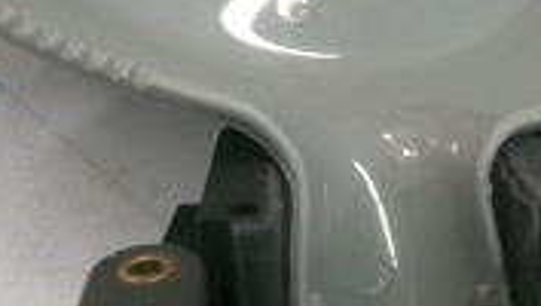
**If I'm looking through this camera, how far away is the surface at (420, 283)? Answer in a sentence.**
The camera sees the surface at (420, 283) at a depth of 3.3 in.

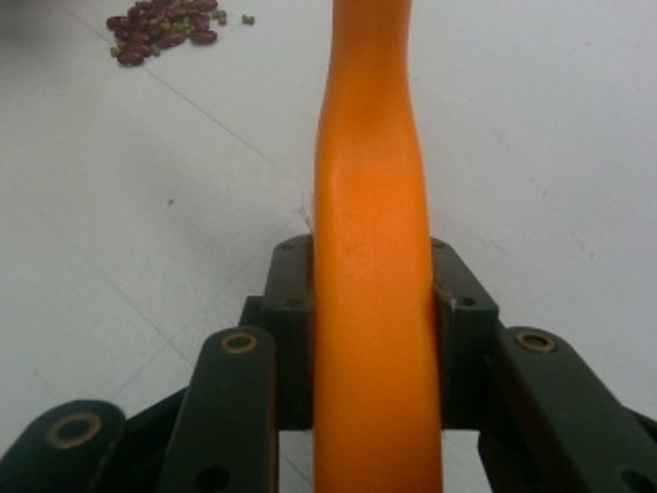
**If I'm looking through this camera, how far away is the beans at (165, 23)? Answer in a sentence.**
The camera sees the beans at (165, 23) at a depth of 10.0 in.

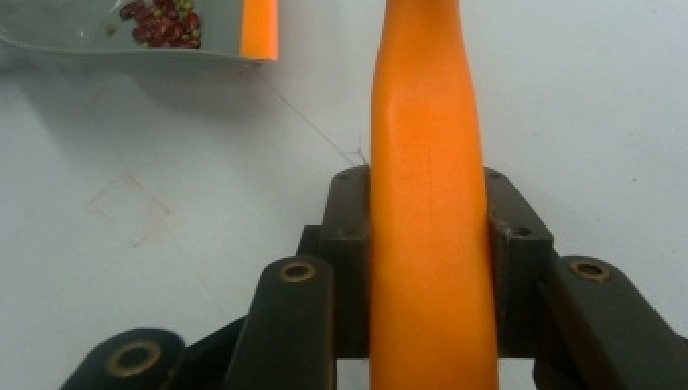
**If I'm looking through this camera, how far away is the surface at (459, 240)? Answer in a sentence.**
The camera sees the surface at (459, 240) at a depth of 3.1 in.

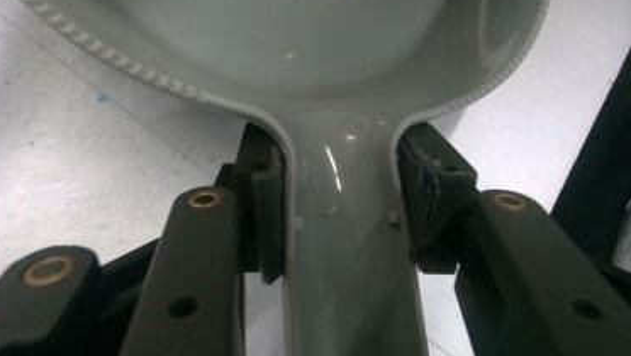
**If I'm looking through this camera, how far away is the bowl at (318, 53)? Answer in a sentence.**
The camera sees the bowl at (318, 53) at a depth of 4.8 in.

